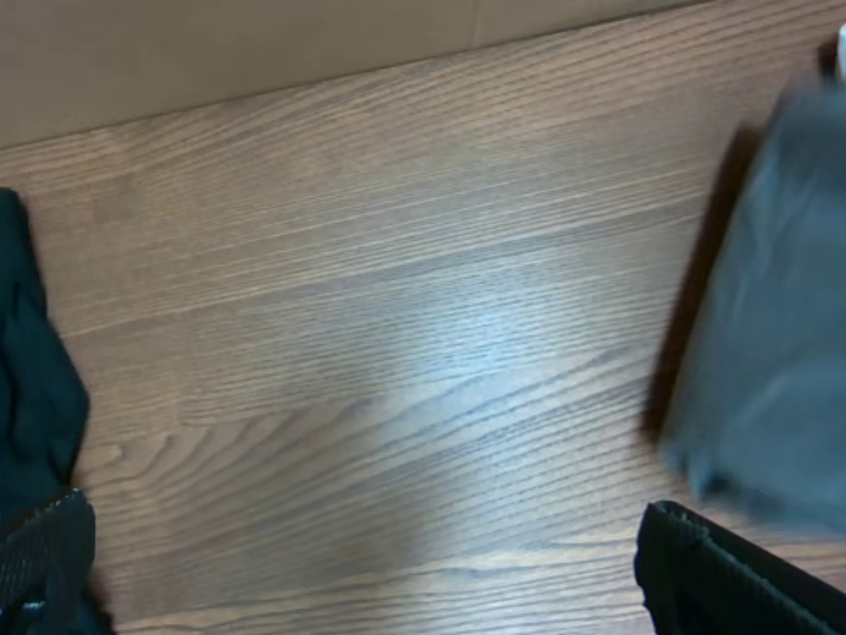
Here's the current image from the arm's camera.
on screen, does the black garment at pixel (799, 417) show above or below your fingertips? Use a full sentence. The black garment at pixel (799, 417) appears above the fingertips in the photo.
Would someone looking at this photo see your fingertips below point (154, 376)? Yes.
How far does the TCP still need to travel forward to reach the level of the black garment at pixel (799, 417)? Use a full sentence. In the gripper's forward direction, the gap from the tips to the black garment at pixel (799, 417) measures 23.9 cm.
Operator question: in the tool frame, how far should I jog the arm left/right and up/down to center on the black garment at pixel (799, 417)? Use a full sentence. In the end effector's frame, pointing the fingers straight at the black garment at pixel (799, 417) calls for a shift of 28.6 cm right and 15.2 cm down.
